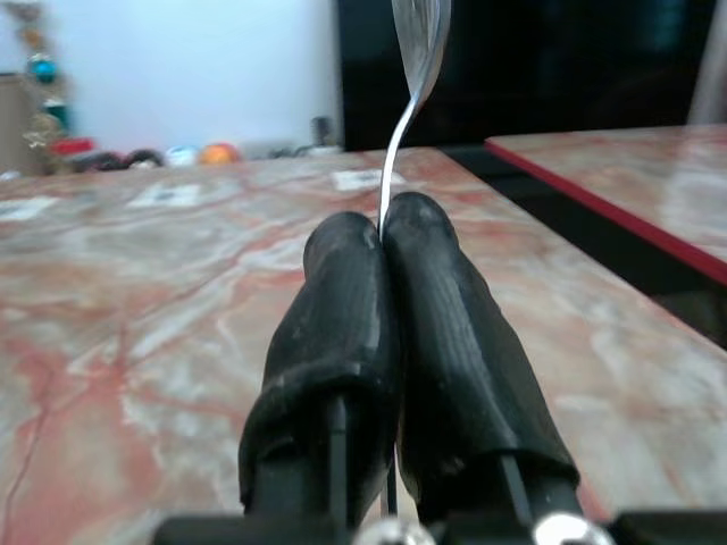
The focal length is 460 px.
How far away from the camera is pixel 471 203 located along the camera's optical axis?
1.910 ft

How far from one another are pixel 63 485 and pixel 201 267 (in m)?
0.242

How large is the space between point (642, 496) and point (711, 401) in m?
0.091

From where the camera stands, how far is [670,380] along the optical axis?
0.265 m

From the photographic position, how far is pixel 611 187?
57.7cm

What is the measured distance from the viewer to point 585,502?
0.645 feet

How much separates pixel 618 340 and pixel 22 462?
1.167ft

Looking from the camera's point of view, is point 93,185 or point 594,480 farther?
point 93,185

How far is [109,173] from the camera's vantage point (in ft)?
2.811

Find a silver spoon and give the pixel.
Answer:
(400,126)

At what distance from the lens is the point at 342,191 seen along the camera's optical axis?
65.2 cm

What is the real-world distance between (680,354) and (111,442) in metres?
0.340

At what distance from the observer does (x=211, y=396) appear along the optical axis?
0.269 m

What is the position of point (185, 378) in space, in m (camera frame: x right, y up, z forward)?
(-0.110, -0.068, 0.285)

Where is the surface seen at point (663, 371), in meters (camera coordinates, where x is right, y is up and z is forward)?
(0.182, -0.062, 0.273)

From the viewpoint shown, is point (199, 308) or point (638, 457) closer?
point (638, 457)

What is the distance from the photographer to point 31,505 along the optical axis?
20.8cm
